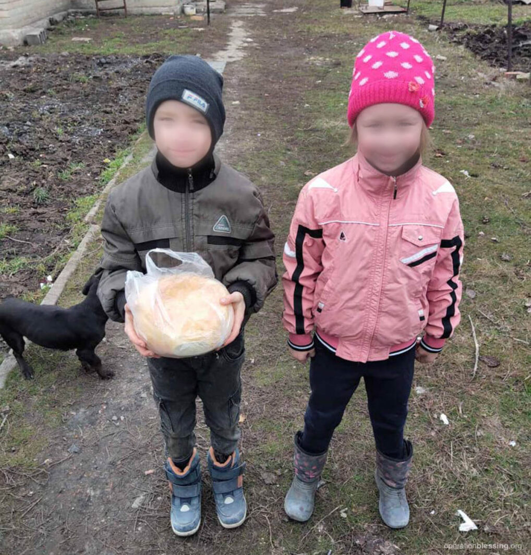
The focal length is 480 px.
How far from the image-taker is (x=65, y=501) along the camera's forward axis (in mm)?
2506

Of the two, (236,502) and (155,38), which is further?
(155,38)

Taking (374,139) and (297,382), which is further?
(297,382)

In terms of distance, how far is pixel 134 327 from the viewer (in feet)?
5.68

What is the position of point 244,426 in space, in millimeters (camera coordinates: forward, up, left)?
(2920, -915, 126)

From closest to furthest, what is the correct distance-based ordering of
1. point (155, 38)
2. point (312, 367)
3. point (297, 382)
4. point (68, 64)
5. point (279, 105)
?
point (312, 367)
point (297, 382)
point (279, 105)
point (68, 64)
point (155, 38)

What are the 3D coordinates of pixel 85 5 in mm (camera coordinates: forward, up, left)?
(16812, 9573, 6336)

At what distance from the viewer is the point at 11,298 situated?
129 inches

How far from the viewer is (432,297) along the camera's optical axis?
6.52ft

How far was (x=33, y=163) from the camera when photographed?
20.0 feet

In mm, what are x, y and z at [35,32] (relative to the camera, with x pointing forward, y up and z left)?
(12930, 6641, 6230)

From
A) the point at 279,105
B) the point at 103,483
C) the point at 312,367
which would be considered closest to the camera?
the point at 312,367

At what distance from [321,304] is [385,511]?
3.98ft

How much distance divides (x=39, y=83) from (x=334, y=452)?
938cm

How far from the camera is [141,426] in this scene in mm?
2914

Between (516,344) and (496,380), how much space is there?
0.44m

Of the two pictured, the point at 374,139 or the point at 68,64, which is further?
the point at 68,64

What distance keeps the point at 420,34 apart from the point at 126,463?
47.2 ft

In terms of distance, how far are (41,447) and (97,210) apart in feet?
9.33

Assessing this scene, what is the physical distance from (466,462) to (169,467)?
1.64 metres

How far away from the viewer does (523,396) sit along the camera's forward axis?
306 centimetres

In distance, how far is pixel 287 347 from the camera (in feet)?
11.6

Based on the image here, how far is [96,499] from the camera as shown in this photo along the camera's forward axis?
8.26 feet
